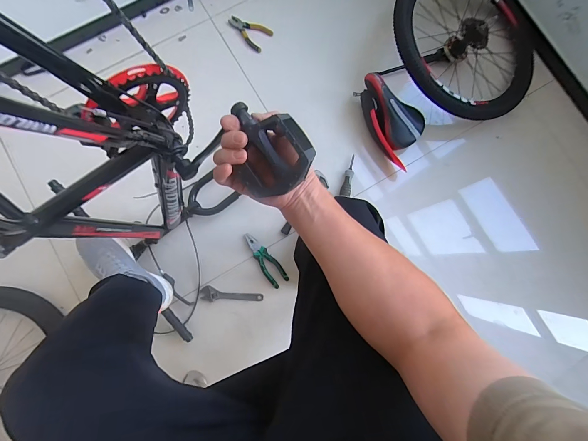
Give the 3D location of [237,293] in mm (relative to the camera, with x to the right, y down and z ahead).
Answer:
(-172, 223, 902)

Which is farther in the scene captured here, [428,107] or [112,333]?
[428,107]

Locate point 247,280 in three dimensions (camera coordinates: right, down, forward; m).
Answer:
(-0.142, 0.183, 0.907)

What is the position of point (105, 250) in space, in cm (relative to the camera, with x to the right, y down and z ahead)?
(-46.4, 7.3, 72.8)

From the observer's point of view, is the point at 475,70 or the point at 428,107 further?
the point at 428,107

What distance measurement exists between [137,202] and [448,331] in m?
1.01

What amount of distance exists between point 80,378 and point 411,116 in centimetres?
95.0

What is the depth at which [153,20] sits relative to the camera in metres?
0.98

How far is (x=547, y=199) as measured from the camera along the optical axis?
1241mm

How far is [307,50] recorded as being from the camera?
3.153 feet

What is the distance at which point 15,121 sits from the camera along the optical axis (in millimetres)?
201

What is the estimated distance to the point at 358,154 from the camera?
0.94 meters

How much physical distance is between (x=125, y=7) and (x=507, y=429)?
50.60 inches

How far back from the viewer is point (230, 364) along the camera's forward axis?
86.5cm

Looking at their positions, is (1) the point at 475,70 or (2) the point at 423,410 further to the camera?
(1) the point at 475,70

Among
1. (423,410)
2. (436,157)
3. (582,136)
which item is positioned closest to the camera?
(423,410)

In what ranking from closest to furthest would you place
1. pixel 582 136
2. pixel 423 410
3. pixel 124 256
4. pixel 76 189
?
pixel 423 410 < pixel 76 189 < pixel 124 256 < pixel 582 136

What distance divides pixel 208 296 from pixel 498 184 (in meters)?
1.57

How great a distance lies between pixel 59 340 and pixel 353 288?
1.338 ft

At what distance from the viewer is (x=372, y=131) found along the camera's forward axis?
0.92 meters

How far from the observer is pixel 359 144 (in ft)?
3.09

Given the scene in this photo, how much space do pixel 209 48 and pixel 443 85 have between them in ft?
2.46

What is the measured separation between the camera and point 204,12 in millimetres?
989
